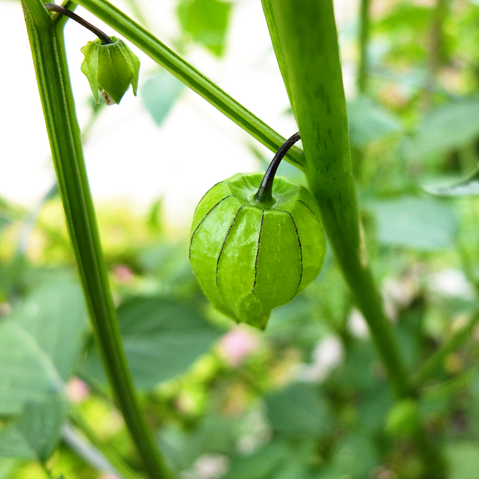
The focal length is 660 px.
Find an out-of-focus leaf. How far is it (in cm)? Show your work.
Location: (157, 339)
Edges: (83, 368), (206, 322)
Span in the image = sqrt((206 - 83)**2 + (368 - 322)**2) = 131 px
True span ~ 3.7 cm
Distance from the camera = focal length * true span / span in the image = 660 * 3.7 / 131 = 18.6 cm
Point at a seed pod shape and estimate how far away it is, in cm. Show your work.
Location: (256, 245)
Edges: (234, 319), (277, 176)
Span in the image = sqrt((277 - 234)**2 + (319 - 176)**2) = 149 px
True span ~ 2.5 cm
Distance from the camera = focal length * true span / span in the image = 660 * 2.5 / 149 = 11.1 cm
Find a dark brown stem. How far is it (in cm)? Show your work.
Location: (272, 169)
Edges: (258, 202), (298, 131)
Span in the image = sqrt((298 - 258)**2 + (202 - 131)**2) = 81 px
True span ~ 1.3 cm
Distance from the camera = focal length * true span / span in the image = 660 * 1.3 / 81 = 10.6 cm
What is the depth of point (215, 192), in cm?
11.0
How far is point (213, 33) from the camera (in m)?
0.24
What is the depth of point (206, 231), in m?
0.11
